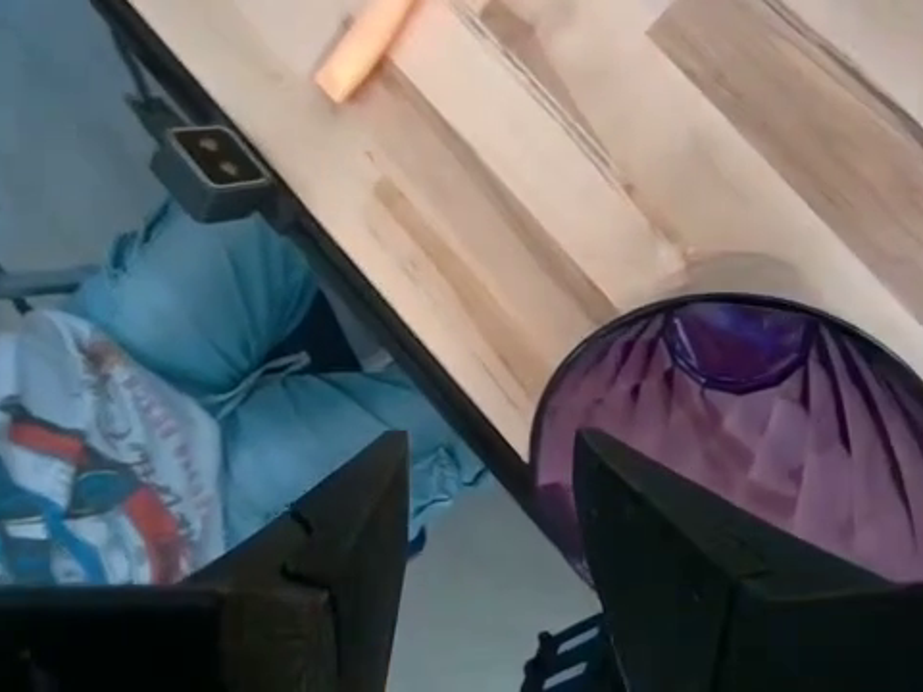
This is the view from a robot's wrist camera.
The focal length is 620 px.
Fingertips to the yellow-orange handle at 372,35: how far in inches? No need to be exact. Don't use digits.

Ten inches.

